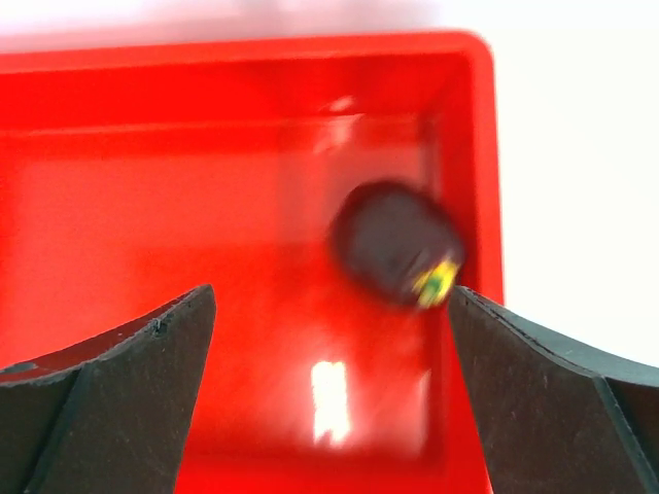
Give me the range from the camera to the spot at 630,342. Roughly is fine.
About 28 centimetres.
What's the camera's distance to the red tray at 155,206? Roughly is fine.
31 centimetres, roughly.
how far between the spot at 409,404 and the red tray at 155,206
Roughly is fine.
Roughly 24 centimetres.
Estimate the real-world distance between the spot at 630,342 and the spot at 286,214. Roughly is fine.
Close to 26 centimetres.
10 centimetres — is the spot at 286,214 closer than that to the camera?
No.
